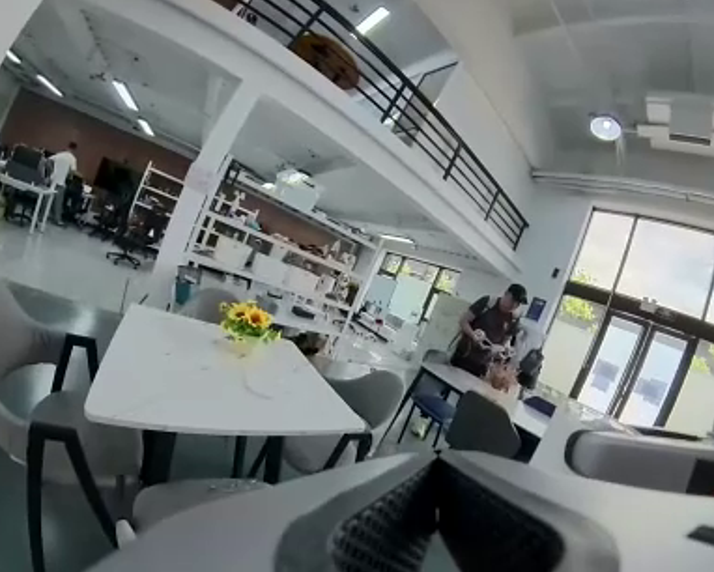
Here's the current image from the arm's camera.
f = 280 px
Give me the range from the camera to the surface at <187, 466>.
=> 1.29 m
depth of the surface at <602, 372>
=> 3.38 m
Give me the difference in range between the surface at <574, 199> and the surface at <673, 286>, the first being farther.
=> 1.57 m
what depth is the surface at <490, 210> at
=> 4.36 m
From where this photo was taken, how far away is the surface at <483, 137>?
=> 4.03 m
